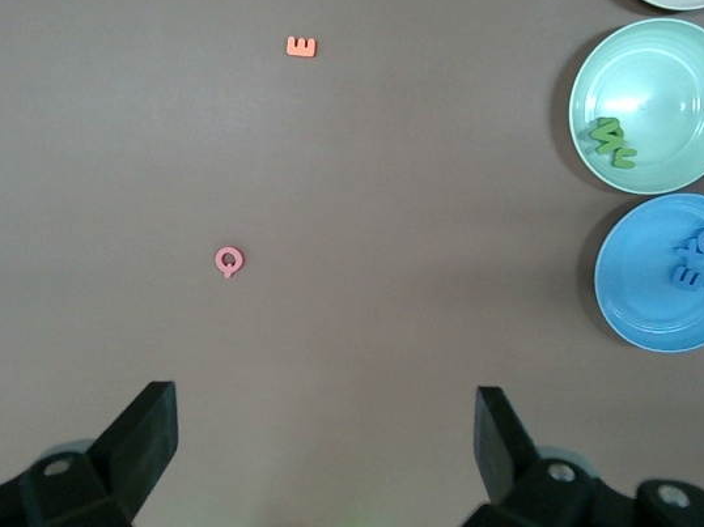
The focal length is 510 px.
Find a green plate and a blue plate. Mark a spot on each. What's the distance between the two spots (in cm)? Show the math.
Green plate: at (658, 88), depth ≈ 59.2 cm
Blue plate: at (678, 259), depth ≈ 62.0 cm
Difference in the image plane ≈ 20.8 cm
Depth difference = 62.0 - 59.2 = 2.8 cm
Total distance = sqrt(difference in the image plane^2 + depth difference^2) = sqrt(20.8^2 + 2.8^2) = 21.0 cm
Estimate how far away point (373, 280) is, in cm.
63.3
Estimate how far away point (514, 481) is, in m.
0.112
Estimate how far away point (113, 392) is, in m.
0.658
